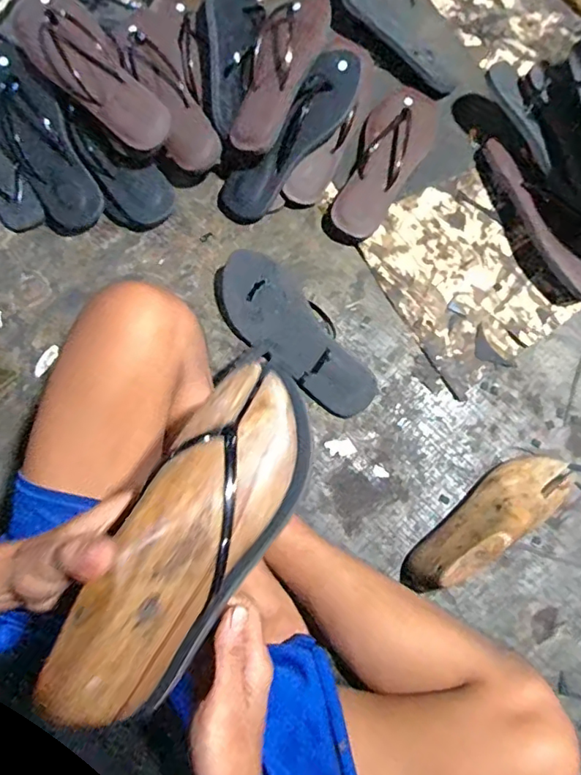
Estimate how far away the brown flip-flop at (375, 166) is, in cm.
75.2
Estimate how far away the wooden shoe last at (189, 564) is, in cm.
33.3
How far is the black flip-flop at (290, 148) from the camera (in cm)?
72.6
